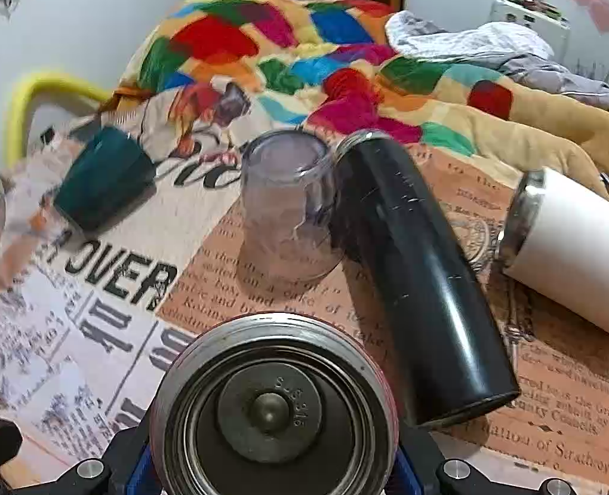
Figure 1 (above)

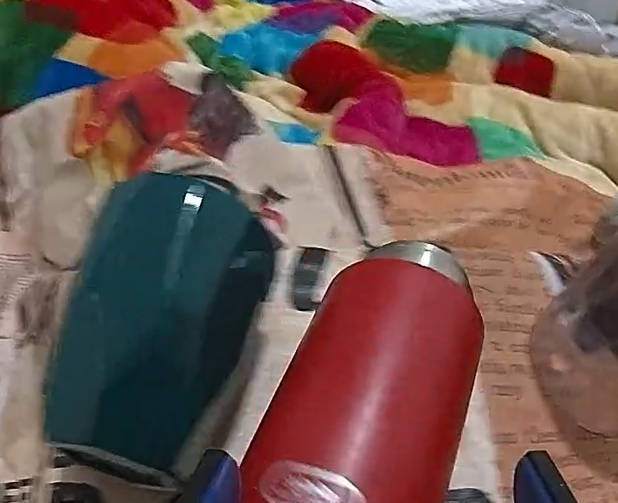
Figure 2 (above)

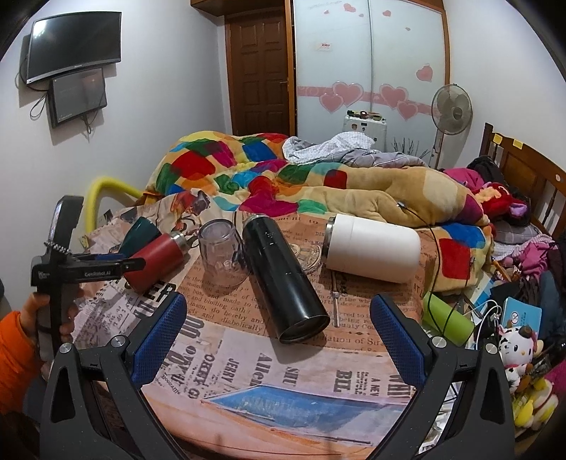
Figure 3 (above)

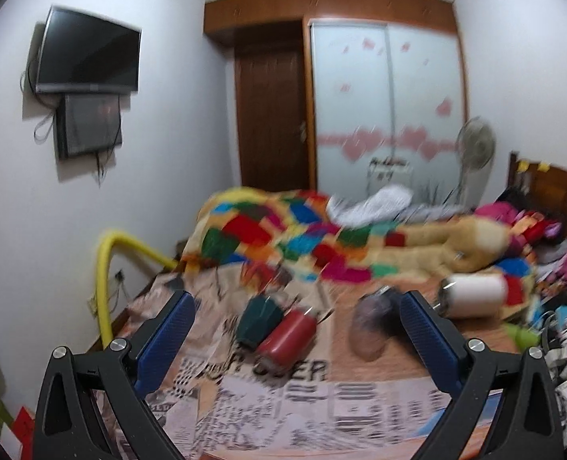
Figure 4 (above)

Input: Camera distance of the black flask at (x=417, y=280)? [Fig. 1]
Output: 18.6 cm
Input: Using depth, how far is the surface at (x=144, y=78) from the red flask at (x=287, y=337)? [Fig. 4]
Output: 173.1 cm
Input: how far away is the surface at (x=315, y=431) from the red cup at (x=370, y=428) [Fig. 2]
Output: 1.4 cm
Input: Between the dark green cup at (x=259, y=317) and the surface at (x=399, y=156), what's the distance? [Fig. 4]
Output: 211.0 cm
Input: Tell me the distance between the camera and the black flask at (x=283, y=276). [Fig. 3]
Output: 25.7 cm
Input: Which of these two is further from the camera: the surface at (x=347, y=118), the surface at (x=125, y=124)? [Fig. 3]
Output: The surface at (x=347, y=118)
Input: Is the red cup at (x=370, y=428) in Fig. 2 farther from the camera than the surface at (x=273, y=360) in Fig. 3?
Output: No
